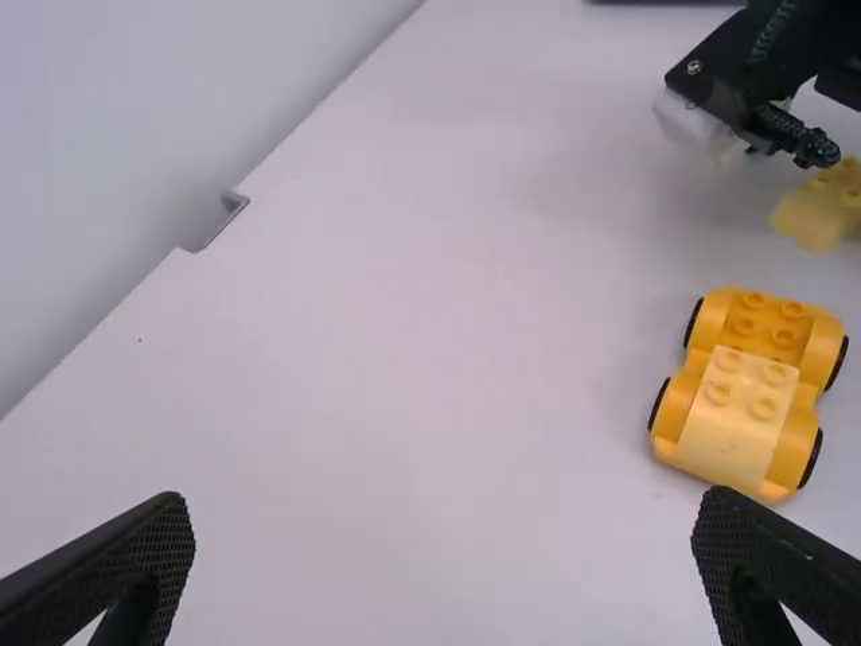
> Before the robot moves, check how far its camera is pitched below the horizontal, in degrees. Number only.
51
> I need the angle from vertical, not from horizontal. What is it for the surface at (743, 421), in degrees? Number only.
84
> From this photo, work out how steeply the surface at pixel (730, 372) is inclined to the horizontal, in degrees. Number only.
2
